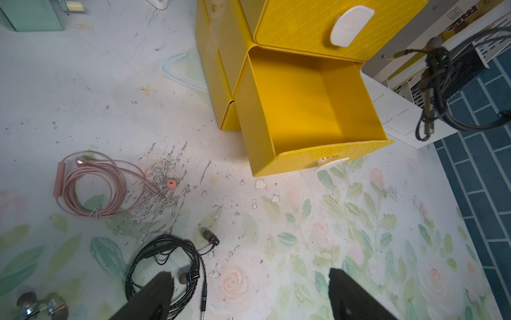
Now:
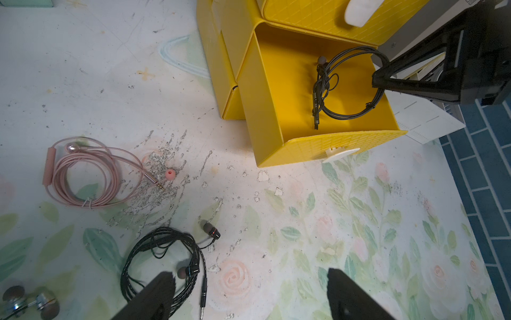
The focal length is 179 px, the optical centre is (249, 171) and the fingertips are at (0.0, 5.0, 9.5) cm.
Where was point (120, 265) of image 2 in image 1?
[125, 272]
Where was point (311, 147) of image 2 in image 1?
[302, 158]
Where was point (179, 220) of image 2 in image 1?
[180, 228]
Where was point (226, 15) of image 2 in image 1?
[222, 36]
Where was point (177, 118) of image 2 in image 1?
[177, 130]
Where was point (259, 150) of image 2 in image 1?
[254, 161]
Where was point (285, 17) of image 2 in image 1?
[275, 41]
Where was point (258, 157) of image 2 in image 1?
[254, 168]
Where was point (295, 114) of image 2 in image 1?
[288, 126]
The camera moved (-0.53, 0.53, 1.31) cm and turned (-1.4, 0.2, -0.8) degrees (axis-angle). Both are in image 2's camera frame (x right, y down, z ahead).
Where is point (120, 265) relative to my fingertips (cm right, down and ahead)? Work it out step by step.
In image 1: (125, 272)
Lens distortion: small
With the camera's turn undone = (125, 272) rotated by (1.4, -0.2, 0.8) degrees = (124, 265)
Parallax in x = 124 - 120 = 4 px, too small to triangulate
Estimated depth ≈ 19.1 cm
Right of the camera ≈ -13.8 cm
Down from the camera ≈ 9.4 cm
From the fingertips = (right, down, depth) - fingertips = (-13.8, 9.4, 19.1) - (0.0, 5.0, 9.5) = (-13.8, 4.4, 9.6) cm
Is that point where the fingertips would close? no
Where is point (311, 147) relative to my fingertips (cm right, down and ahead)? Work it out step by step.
In image 1: (302, 158)
Lens distortion: small
With the camera's turn undone = (302, 158) rotated by (1.4, -0.2, 0.8) degrees = (302, 154)
Parallax in x = 302 - 311 = -9 px, too small to triangulate
Estimated depth ≈ 17.9 cm
Right of the camera ≈ 6.2 cm
Down from the camera ≈ -2.2 cm
From the fingertips = (right, down, depth) - fingertips = (6.2, -2.2, 17.9) - (0.0, 5.0, 9.5) = (6.2, -7.2, 8.4) cm
Is that point where the fingertips would close? no
